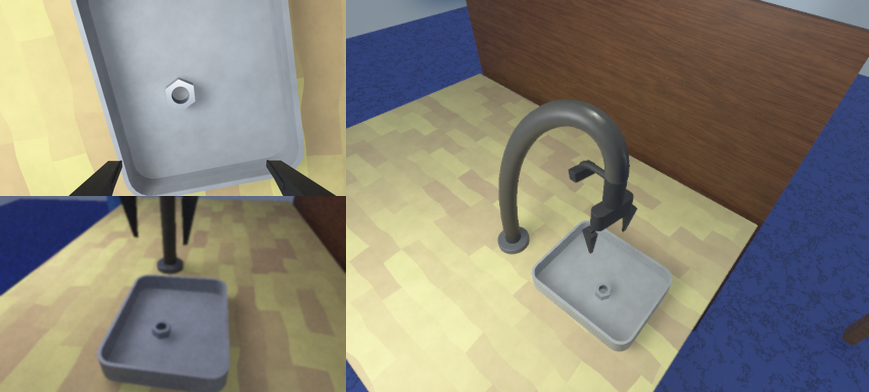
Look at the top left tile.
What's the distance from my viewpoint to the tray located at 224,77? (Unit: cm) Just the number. 37.0
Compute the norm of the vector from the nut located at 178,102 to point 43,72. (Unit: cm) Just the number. 20.0
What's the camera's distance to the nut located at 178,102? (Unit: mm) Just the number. 365
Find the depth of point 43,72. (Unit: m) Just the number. 0.376
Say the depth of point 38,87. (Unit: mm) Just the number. 381
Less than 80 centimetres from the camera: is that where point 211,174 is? yep
